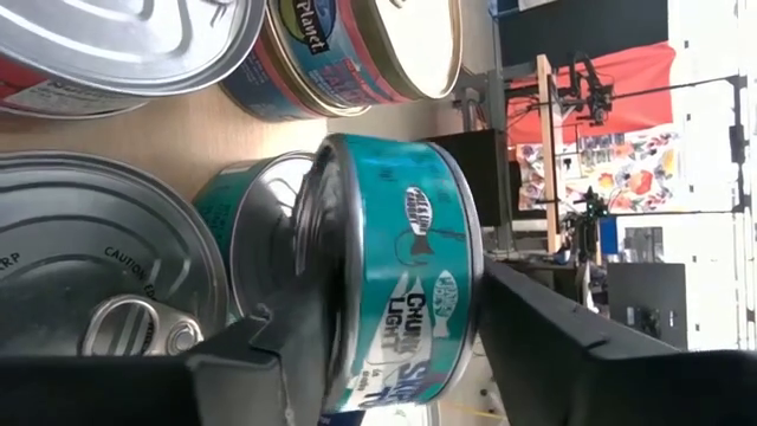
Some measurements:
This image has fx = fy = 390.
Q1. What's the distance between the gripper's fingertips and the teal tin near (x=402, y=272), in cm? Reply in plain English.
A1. 2.3 centimetres, roughly.

